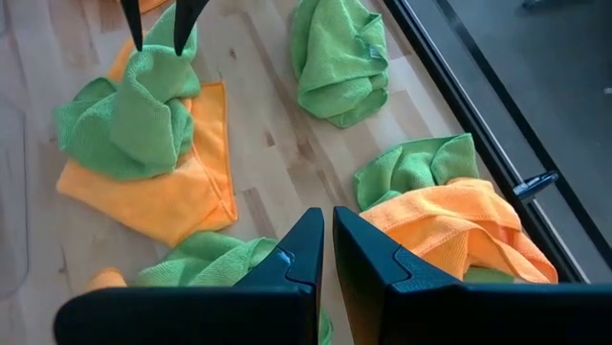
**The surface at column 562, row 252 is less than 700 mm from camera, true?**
Yes.

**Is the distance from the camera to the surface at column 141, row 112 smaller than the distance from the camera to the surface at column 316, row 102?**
Yes.

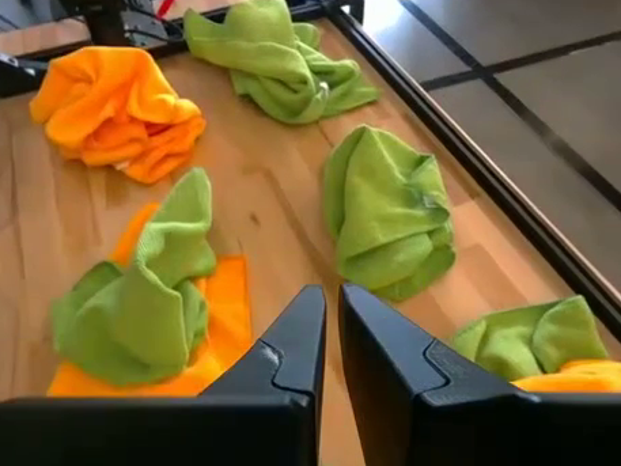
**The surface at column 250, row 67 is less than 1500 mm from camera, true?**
Yes.

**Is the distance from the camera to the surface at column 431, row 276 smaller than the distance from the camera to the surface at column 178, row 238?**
No.

